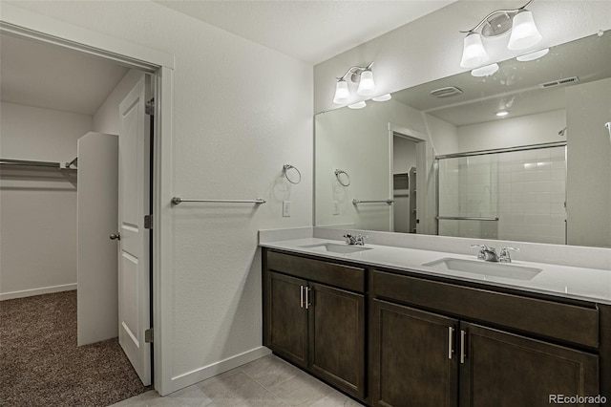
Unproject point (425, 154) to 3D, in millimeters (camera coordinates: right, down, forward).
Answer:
(815, -335, 2238)

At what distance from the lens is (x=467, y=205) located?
6.66ft

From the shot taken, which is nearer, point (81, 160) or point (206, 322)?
point (206, 322)

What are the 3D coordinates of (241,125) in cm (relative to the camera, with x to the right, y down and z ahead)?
(-47, -57, 241)

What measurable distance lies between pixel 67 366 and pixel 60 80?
2.63 meters

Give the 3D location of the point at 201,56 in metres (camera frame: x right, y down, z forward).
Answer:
(-0.70, -0.98, 2.21)

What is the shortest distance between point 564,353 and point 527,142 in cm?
112

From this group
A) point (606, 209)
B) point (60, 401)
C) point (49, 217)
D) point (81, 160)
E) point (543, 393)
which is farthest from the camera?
point (49, 217)

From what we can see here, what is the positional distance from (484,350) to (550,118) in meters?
1.24

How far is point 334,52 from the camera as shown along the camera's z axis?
265 centimetres

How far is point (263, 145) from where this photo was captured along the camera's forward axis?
8.36 ft

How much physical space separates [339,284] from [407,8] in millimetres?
1744

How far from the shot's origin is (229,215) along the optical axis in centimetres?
235

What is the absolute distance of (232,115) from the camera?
237 cm

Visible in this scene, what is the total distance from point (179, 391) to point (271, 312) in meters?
0.76

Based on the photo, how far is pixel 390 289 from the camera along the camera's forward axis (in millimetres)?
1679

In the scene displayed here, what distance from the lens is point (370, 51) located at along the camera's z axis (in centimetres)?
246

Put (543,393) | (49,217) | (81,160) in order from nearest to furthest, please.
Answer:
(543,393)
(81,160)
(49,217)

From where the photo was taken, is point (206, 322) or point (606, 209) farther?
point (206, 322)

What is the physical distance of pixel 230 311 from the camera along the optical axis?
2357 millimetres

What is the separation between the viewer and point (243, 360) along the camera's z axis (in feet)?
7.90

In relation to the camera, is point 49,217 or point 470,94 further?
point 49,217

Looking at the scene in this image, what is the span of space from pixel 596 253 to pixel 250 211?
2.02 metres
